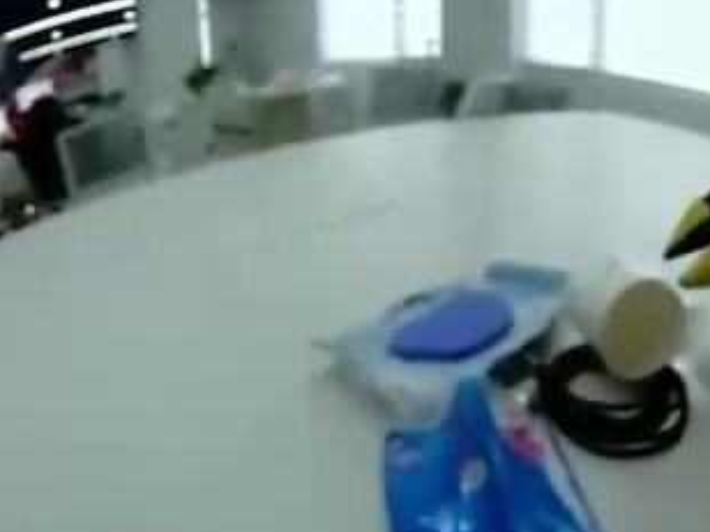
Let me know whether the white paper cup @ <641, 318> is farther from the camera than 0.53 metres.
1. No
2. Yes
1
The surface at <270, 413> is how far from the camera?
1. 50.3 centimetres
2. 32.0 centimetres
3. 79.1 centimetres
2
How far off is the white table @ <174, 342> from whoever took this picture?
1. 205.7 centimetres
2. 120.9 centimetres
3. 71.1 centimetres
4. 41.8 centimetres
4
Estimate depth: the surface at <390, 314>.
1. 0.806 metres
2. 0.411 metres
2
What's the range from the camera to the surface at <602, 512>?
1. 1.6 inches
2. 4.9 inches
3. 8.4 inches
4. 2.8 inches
3
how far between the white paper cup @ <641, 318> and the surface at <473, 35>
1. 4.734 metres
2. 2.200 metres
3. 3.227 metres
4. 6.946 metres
3
